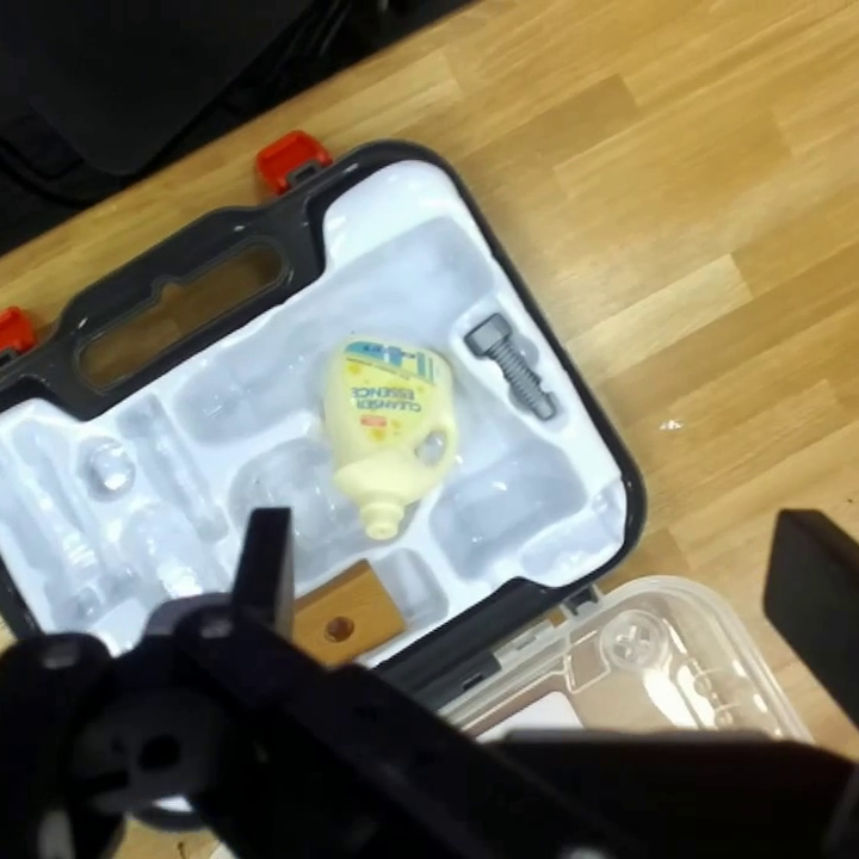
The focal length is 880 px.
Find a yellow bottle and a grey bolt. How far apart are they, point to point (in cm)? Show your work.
Yellow bottle: at (388, 413), depth ≈ 37.2 cm
Grey bolt: at (510, 363), depth ≈ 40.5 cm
Offset in the image plane ≈ 6.2 cm
Depth offset = 40.5 - 37.2 = 3.3 cm
Distance = √(offset in the image plane² + depth offset²) = √(6.2² + 3.3²) = 7.0 cm
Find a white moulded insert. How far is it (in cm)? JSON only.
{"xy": [395, 269], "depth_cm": 39.7}
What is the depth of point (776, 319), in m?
0.460
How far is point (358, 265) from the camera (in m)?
0.397
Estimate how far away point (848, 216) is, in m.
0.460
